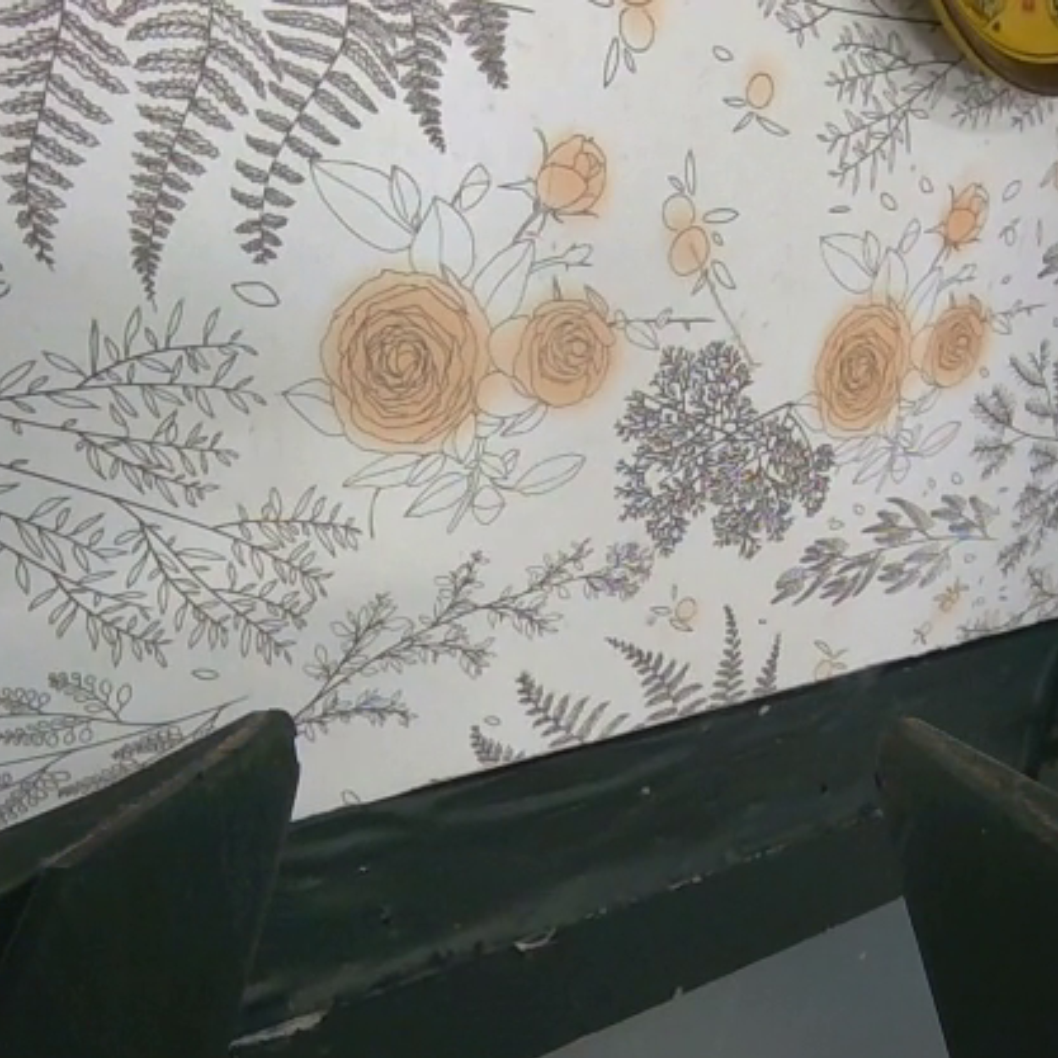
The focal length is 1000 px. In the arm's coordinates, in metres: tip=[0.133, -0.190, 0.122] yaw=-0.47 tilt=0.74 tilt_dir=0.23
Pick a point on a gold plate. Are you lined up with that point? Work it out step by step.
Gold plate: at (1038, 44)
Spot straight below the gripper: (325, 539)
Offset right in the image ≈ 0.213 m
Offset up in the image ≈ 0.110 m
Image right, in the arm's axes = (cos(yaw), sin(yaw)) = (cos(-0.47), sin(-0.47)) = (0.892, -0.453)
Image up, in the arm's axes = (-sin(yaw), cos(yaw)) = (0.453, 0.892)
Move = offset right × image right + offset up × image up = 0.213 × (0.892, -0.453) + 0.110 × (0.453, 0.892) = (0.240, 0.002) m
Goal = tip + move = (0.133, -0.190) + (0.240, 0.002) = (0.373, -0.188) m
Length of the move = √(0.240² + 0.002²) = 0.240 m
Lined up (within 0.02 m)? 0.240 ≥ 0.02, so no
